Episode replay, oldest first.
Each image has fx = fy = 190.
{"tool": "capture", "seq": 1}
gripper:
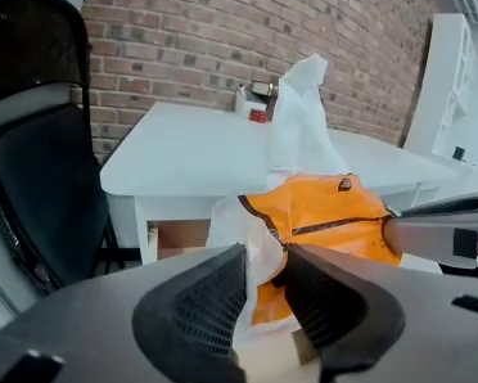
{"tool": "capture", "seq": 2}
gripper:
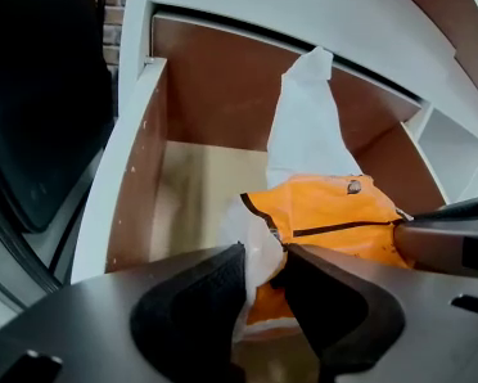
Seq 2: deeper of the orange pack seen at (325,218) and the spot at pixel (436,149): spot at pixel (436,149)
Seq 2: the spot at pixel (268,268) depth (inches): 4.1
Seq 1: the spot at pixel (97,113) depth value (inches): 23.8
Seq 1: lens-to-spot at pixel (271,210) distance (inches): 4.6
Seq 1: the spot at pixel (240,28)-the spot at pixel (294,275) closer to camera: spot at pixel (294,275)
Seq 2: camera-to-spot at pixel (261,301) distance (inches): 4.4
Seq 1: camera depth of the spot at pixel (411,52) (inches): 33.6
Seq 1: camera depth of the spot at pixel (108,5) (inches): 16.2
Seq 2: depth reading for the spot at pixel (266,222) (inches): 4.2
